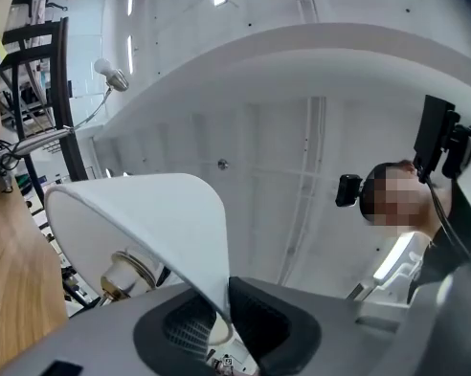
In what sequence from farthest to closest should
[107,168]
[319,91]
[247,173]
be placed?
[107,168], [247,173], [319,91]

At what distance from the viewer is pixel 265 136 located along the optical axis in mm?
2567

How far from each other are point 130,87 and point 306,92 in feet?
15.571

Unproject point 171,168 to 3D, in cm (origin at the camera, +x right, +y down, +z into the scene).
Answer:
(-204.2, -65.4, 435.4)

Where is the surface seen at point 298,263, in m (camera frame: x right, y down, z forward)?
(1.410, 1.600, 2.804)

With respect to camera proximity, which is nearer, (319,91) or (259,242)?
(319,91)

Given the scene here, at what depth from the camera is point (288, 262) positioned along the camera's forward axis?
2956 mm

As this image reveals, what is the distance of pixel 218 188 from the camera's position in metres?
3.607

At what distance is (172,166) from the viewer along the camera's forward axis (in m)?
4.269

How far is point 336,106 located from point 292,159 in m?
1.045

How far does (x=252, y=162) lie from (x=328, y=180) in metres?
1.404

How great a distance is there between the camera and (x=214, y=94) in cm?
192.7

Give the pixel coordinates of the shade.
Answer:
[160, 216]

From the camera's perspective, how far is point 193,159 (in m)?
3.743

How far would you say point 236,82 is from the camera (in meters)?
1.574

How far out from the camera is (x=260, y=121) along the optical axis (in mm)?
2508

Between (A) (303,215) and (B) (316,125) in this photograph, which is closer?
(B) (316,125)

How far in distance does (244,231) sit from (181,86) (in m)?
3.288
